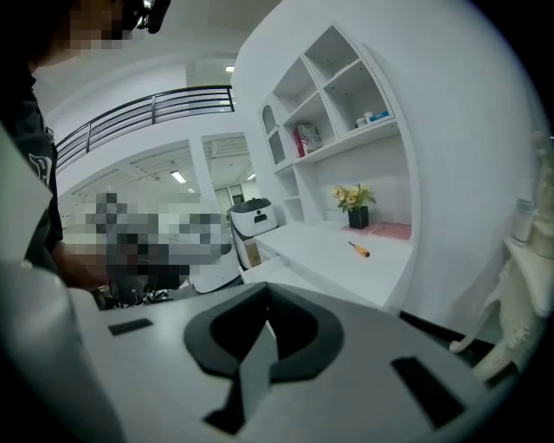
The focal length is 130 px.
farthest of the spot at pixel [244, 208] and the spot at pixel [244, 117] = The spot at pixel [244, 117].
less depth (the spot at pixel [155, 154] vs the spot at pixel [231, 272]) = The spot at pixel [231, 272].
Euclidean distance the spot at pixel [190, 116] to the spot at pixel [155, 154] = 1.10 m.
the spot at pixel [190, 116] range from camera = 1.66 m.
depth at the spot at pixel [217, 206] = 2.10 m.
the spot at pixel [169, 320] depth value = 0.04 m.
